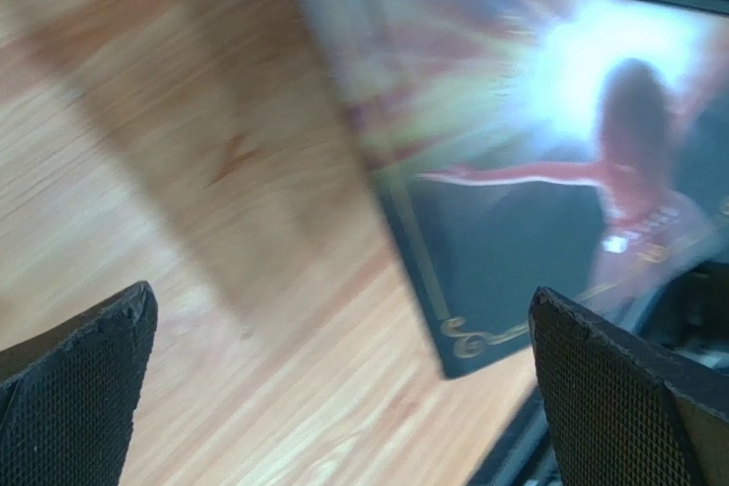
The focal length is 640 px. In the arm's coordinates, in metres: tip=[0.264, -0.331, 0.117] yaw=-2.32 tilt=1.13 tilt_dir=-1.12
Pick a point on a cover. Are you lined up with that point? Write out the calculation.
Cover: pixel (595, 84)
Spot straight below the gripper: (168, 300)
Error right in the picture ≈ 0.059 m
Error up in the picture ≈ 0.057 m
Picture right, in the arm's axes = (cos(yaw), sin(yaw)) = (cos(-2.32), sin(-2.32)) = (-0.681, -0.732)
Picture up, in the arm's axes = (-sin(yaw), cos(yaw)) = (0.732, -0.681)
Move = error right × picture right + error up × picture up = 0.059 × (-0.681, -0.732) + 0.057 × (0.732, -0.681) = (0.002, -0.082) m
Goal = tip + move = (0.264, -0.331) + (0.002, -0.082) = (0.266, -0.413) m
Distance to move = √(0.002² + (-0.082)²) = 0.082 m
Lined up (within 0.02 m)? 0.082 ≥ 0.02, so no
